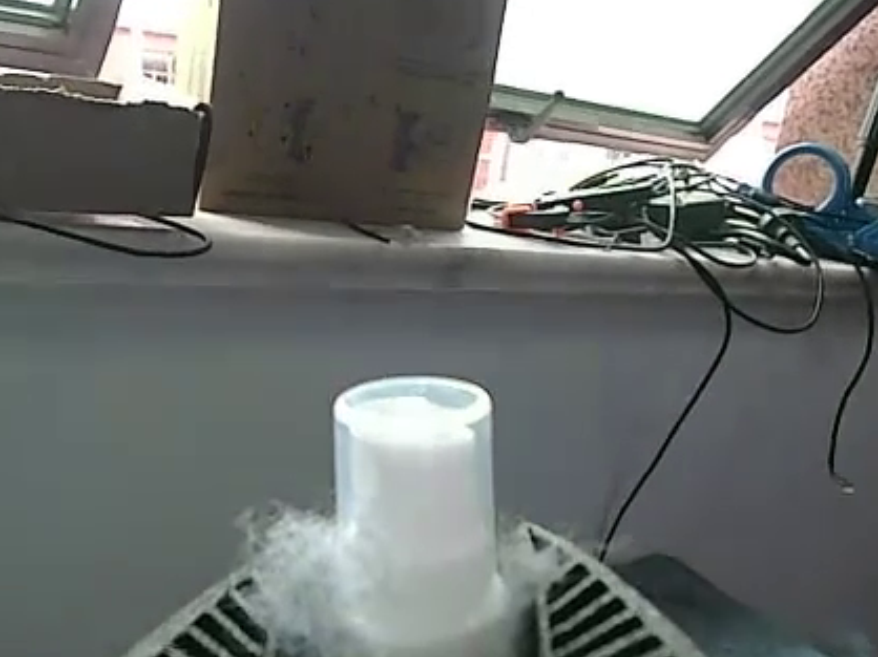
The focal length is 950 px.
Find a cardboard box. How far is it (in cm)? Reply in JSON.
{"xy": [339, 57], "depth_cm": 54.6}
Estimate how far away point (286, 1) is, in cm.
51.9
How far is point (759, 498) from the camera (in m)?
0.911
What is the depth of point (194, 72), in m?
0.545
